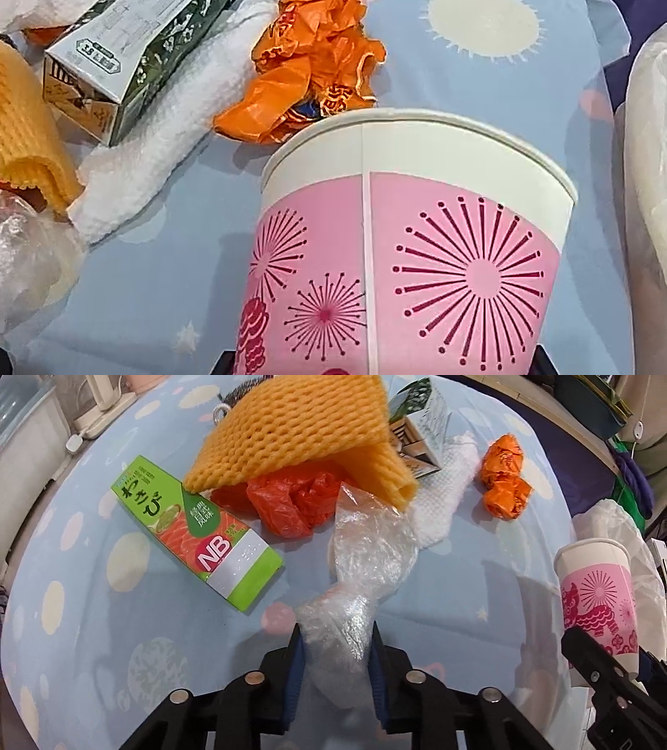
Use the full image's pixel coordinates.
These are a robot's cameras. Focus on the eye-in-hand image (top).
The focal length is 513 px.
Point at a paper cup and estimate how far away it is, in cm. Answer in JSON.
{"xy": [397, 307], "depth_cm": 8.9}
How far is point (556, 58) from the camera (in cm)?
23.4
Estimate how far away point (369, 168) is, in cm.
10.0
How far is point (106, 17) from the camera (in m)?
0.188
